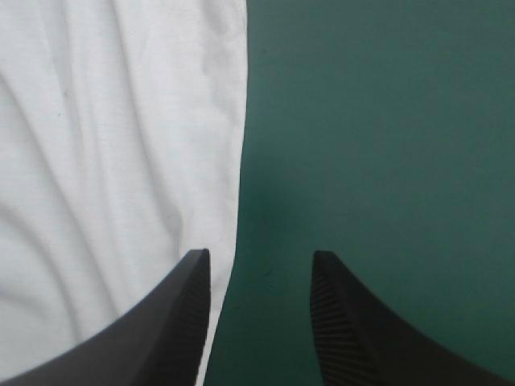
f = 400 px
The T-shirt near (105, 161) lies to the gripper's left.
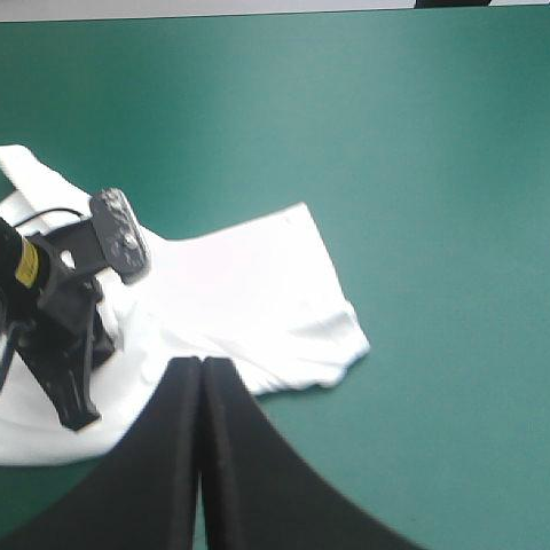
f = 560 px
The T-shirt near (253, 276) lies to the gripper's right.
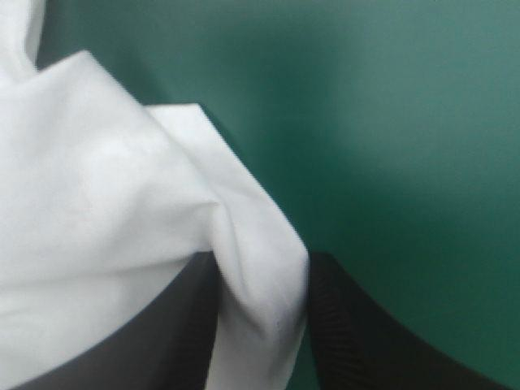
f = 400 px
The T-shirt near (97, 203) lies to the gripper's left.
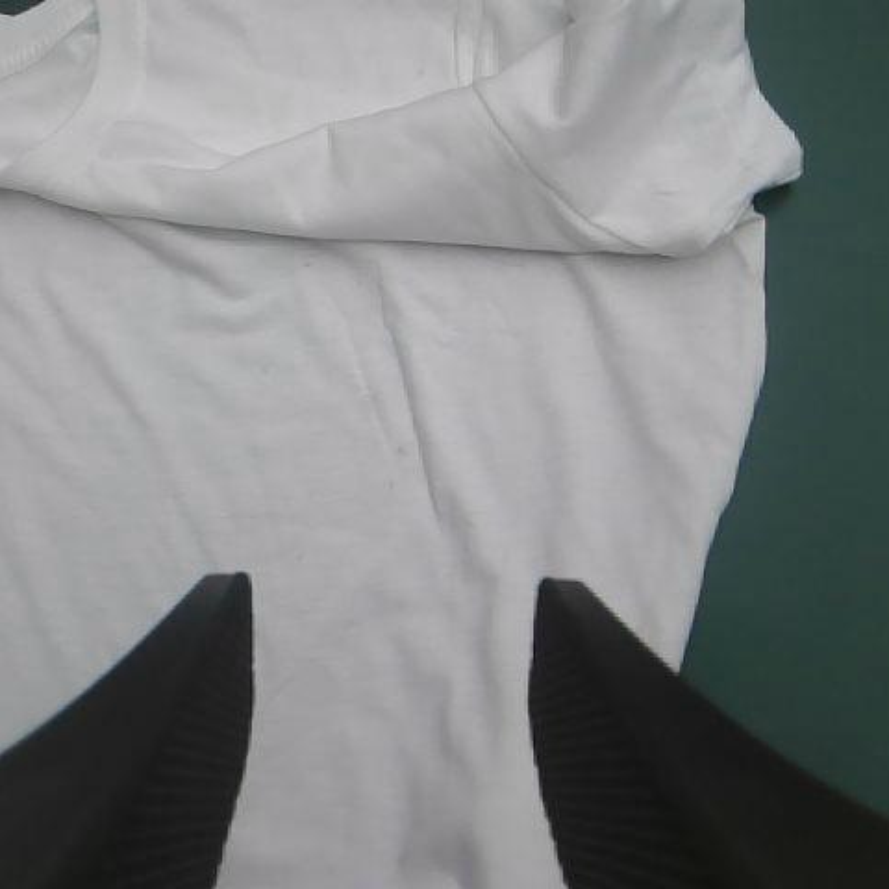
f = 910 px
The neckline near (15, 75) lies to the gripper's left.
